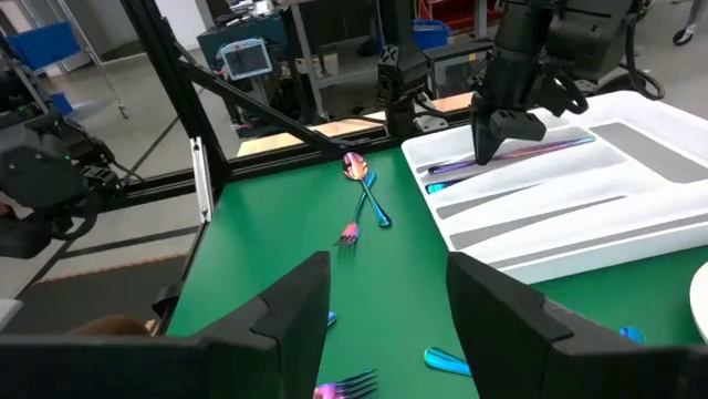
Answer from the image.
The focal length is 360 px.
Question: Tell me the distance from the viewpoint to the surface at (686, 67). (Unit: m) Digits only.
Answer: 2.48

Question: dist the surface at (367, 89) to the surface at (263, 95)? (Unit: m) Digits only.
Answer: 0.83

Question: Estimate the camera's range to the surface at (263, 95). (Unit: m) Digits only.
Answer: 2.71

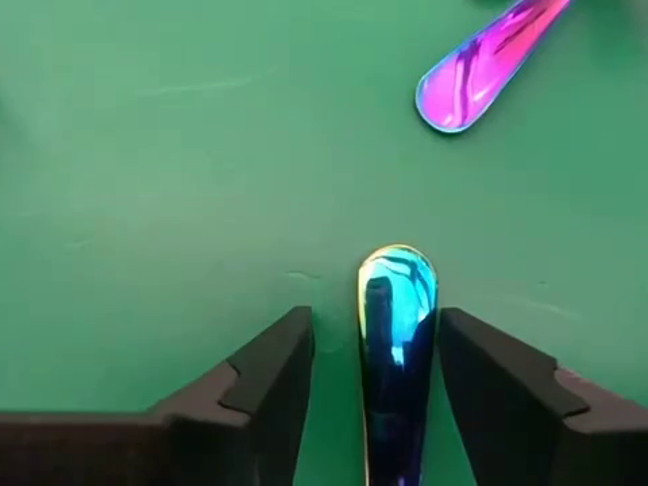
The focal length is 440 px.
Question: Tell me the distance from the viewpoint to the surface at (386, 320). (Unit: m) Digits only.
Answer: 0.10

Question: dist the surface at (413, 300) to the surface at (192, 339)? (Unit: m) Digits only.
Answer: 0.05

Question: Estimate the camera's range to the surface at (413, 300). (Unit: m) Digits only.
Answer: 0.10

